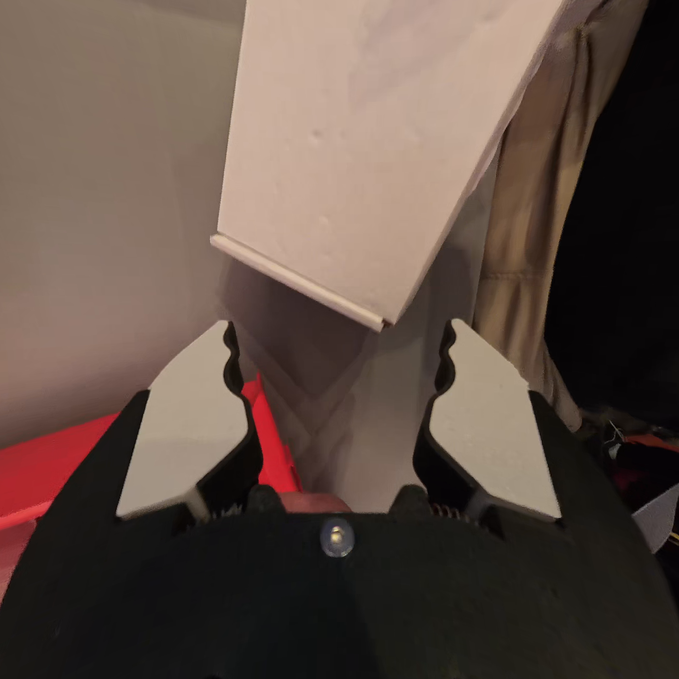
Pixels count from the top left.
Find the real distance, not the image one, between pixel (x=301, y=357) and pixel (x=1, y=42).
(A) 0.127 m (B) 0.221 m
B
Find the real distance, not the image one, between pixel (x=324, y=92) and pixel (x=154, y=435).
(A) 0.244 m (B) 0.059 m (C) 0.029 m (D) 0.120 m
D
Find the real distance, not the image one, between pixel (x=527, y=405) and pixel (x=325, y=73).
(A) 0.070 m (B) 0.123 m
B
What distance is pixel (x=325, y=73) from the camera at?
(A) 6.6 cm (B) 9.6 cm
B
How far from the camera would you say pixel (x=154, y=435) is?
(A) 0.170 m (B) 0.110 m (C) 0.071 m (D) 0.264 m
C
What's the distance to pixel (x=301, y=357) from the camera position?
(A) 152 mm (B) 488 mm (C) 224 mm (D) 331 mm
C
